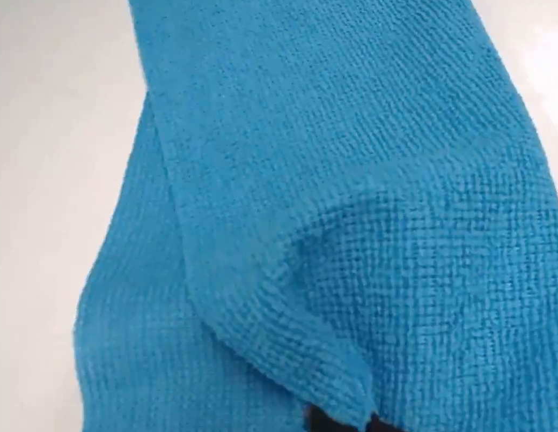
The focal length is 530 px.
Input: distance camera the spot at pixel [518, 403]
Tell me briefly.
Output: 11.2 centimeters, roughly.
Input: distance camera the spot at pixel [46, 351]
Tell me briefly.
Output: 13.7 centimeters, roughly.
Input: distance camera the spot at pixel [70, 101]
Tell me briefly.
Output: 19.1 centimeters, roughly.
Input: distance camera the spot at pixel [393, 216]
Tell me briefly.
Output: 13.4 centimeters, roughly.
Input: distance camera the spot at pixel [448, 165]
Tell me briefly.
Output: 14.6 centimeters, roughly.
